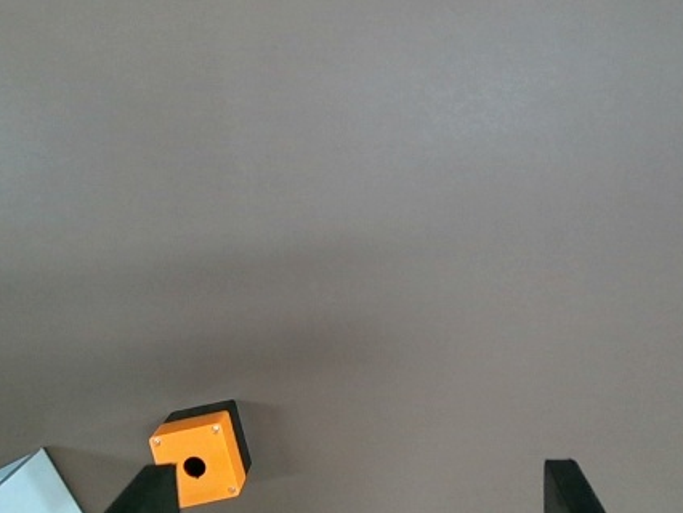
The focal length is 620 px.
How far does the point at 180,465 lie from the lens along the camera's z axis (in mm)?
619

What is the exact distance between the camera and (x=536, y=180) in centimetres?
61.1

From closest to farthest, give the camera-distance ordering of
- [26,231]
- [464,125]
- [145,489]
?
[145,489]
[464,125]
[26,231]

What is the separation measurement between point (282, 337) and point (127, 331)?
0.160 metres

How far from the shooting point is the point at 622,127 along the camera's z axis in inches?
23.49

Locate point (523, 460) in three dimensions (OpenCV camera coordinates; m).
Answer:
(0.197, 0.222, 0.658)

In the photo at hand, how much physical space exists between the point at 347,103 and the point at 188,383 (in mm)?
334

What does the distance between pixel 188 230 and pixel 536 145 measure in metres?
0.361

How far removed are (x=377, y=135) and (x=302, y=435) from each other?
1.065 feet

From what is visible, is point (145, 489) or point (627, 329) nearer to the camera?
point (145, 489)

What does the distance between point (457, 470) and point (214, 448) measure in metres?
0.257

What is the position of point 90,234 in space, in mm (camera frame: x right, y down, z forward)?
(-252, -22, 652)

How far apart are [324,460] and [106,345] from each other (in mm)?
258

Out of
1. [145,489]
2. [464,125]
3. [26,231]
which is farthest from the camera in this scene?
[26,231]

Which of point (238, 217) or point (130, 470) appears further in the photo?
point (130, 470)

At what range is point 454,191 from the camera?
2.032ft

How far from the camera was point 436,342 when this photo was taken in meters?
0.644

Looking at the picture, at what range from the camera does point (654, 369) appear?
63.2cm

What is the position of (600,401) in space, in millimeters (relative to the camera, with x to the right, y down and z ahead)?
(277, 156, 642)

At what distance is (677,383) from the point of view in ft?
2.077

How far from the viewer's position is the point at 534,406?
2.126 ft

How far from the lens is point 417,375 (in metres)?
0.652

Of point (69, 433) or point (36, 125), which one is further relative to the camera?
point (69, 433)
